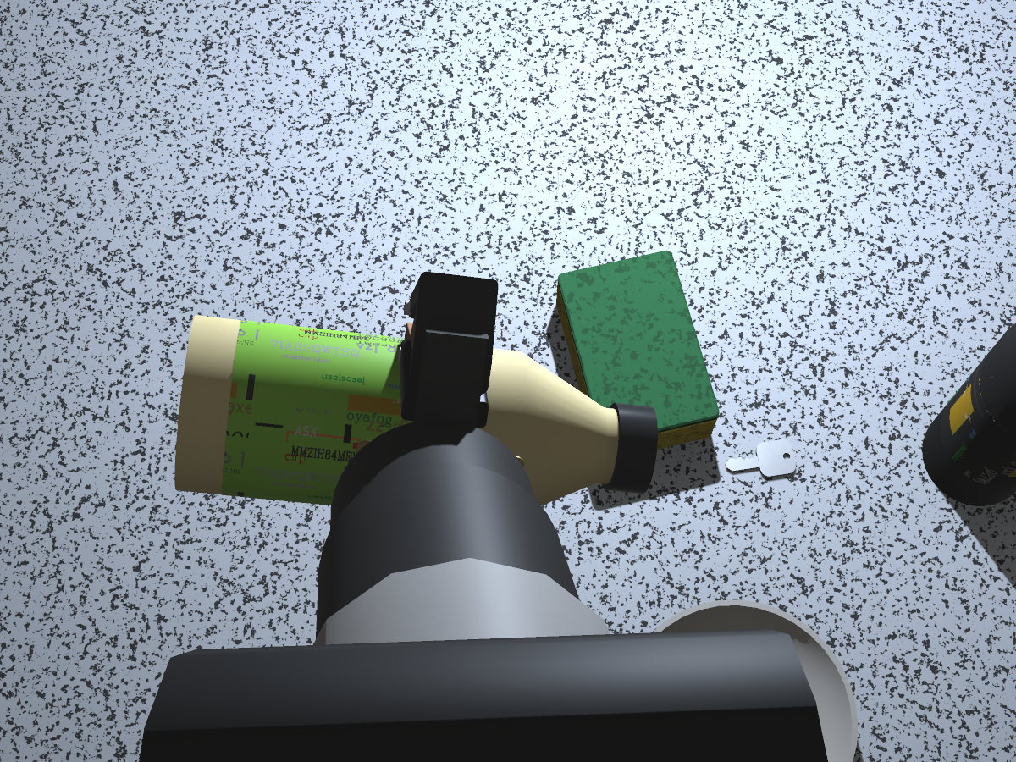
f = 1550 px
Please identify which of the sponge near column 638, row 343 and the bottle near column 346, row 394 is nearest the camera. The bottle
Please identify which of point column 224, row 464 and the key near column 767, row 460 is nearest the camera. Point column 224, row 464
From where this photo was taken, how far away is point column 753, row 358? 897 millimetres
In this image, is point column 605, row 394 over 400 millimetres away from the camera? Yes
